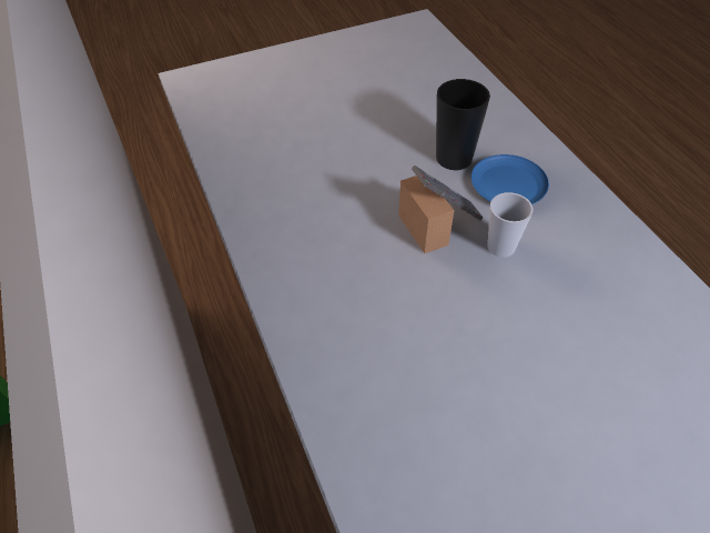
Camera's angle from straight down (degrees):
39°
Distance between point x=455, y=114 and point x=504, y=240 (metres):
0.25 metres
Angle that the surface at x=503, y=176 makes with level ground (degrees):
0°
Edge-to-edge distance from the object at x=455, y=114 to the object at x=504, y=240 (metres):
0.16 metres
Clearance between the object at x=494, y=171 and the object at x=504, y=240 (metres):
0.06 metres
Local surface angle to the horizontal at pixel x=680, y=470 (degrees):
0°
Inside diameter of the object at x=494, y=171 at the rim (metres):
0.14 metres
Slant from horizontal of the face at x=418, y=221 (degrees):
90°
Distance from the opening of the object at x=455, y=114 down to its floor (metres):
0.15 metres
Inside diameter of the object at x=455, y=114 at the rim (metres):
0.09 metres
